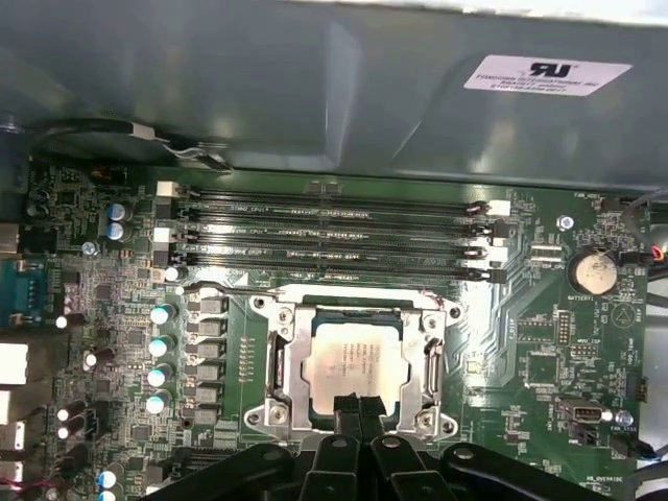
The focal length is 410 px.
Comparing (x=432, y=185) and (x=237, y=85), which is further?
(x=432, y=185)

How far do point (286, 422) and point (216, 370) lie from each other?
0.137ft

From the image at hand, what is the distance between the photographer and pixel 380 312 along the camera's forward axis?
197mm

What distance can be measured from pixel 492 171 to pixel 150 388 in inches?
7.48

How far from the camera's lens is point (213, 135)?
0.162m

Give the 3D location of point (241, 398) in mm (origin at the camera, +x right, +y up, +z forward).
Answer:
(-45, -69, 199)

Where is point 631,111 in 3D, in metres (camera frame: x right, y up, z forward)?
(0.078, 0.038, 0.107)

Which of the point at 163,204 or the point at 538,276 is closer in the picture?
the point at 163,204

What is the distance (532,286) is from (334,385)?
0.108 meters

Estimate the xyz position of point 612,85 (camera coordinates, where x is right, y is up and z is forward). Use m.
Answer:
(0.063, 0.039, 0.093)

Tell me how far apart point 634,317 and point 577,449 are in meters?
0.071

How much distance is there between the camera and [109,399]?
0.649 ft

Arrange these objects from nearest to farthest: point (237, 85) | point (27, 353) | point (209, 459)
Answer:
1. point (237, 85)
2. point (27, 353)
3. point (209, 459)

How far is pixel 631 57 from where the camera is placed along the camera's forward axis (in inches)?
3.21

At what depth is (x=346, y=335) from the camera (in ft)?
0.629

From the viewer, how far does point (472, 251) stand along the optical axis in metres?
0.197

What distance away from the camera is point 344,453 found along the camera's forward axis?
0.106m

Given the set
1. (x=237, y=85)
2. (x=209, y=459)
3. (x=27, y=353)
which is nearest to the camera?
(x=237, y=85)

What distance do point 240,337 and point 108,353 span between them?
2.48 inches

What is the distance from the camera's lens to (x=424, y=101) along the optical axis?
0.110 m

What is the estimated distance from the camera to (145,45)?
0.094 meters

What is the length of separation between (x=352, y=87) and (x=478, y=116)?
40 mm

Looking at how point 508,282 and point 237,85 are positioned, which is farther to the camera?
point 508,282
